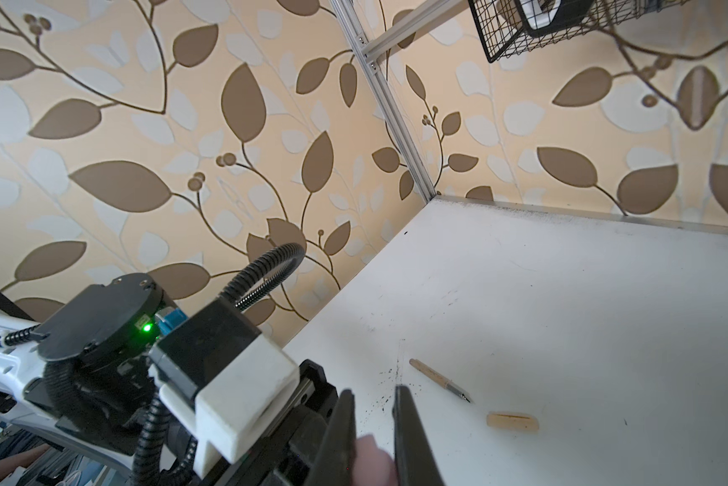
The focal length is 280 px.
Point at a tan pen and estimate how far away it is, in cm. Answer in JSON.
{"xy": [428, 371], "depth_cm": 45.5}
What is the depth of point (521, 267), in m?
0.522
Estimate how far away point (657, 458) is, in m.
0.274
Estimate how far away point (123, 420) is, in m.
0.180
